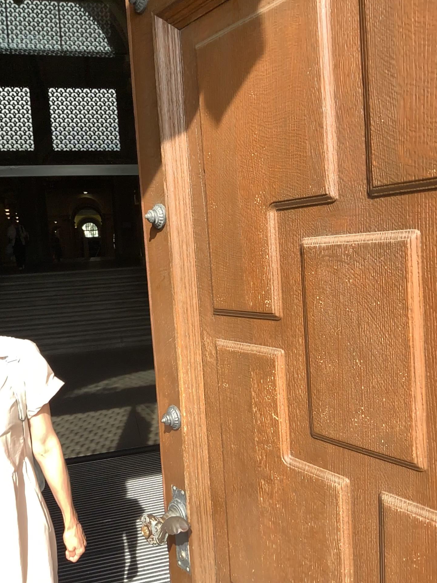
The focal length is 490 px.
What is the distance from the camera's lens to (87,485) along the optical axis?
3472 mm

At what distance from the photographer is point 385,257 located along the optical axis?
770 millimetres

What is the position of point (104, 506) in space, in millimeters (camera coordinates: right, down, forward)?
(-741, 1391, 3186)

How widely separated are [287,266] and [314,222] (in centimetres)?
10

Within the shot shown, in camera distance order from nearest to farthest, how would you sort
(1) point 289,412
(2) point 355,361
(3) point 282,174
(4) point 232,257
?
(2) point 355,361, (3) point 282,174, (1) point 289,412, (4) point 232,257

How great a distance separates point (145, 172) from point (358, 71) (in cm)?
64

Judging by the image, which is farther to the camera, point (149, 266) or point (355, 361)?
point (149, 266)

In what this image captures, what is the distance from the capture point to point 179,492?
4.13 ft

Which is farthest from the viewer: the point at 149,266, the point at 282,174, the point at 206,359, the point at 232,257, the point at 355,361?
the point at 149,266

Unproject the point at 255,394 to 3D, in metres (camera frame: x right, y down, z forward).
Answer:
(0.08, 0.22, 1.03)

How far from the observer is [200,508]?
124 cm

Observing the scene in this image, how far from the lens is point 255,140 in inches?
37.4

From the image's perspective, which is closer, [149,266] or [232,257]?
[232,257]

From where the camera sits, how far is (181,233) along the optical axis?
116 cm

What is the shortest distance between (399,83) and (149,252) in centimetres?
73

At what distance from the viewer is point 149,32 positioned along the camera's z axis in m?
1.16

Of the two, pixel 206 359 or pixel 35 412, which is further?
pixel 35 412

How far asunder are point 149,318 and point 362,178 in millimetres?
691

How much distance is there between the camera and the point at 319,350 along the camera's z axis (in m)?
0.89

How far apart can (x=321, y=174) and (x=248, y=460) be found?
62 centimetres

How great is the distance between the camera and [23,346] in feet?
4.55

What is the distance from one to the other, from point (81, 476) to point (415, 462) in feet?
10.9

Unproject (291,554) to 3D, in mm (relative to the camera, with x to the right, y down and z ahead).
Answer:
(148, 531, 997)
